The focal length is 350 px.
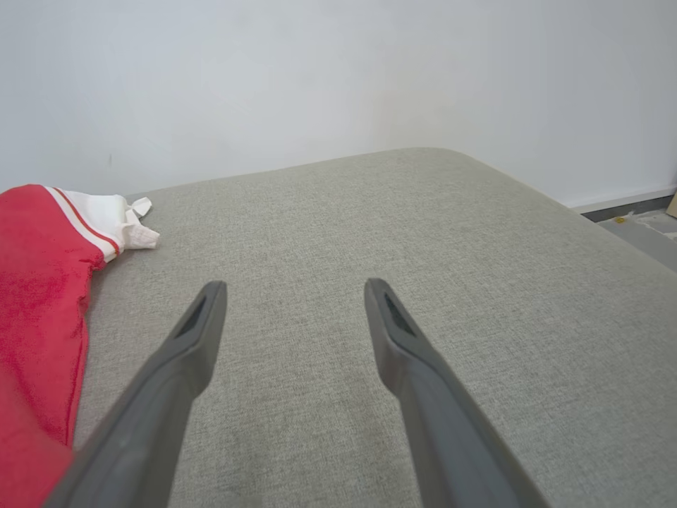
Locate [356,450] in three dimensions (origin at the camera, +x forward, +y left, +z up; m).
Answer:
(0.145, -0.008, -0.086)

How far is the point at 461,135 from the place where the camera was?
671 millimetres

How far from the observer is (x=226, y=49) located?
0.51 metres

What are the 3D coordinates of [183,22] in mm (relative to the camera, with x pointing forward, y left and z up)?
(476, 214, 320)

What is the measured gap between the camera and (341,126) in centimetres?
60.5

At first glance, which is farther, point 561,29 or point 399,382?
point 561,29

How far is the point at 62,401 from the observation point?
153 mm

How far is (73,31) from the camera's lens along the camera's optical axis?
17.47 inches

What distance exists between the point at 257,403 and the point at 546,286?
0.623ft

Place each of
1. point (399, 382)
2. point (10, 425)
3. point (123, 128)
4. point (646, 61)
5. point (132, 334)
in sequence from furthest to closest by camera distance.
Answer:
point (646, 61) > point (123, 128) > point (132, 334) > point (10, 425) > point (399, 382)

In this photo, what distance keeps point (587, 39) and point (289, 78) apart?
0.52 metres

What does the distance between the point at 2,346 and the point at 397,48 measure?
2.009 ft

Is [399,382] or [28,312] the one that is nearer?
[399,382]

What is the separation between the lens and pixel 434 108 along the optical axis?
0.63 meters

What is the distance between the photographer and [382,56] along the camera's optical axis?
0.57 m

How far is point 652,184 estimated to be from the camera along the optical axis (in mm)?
861

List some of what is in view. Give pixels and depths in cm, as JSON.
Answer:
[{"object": "pale wall", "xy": [278, 85], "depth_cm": 54.7}]

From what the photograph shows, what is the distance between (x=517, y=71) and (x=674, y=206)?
0.57 metres
